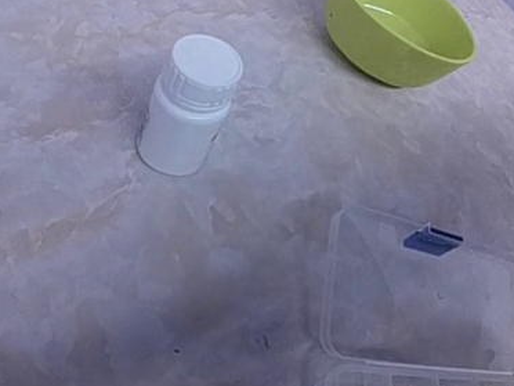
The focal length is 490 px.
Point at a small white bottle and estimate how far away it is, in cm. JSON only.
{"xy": [194, 87], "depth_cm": 16.9}
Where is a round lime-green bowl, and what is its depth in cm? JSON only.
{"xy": [406, 22], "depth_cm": 35.0}
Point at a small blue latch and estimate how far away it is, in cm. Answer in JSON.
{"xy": [434, 242], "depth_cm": 24.6}
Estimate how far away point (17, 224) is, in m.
0.168
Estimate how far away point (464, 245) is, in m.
0.278
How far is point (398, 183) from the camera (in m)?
0.278
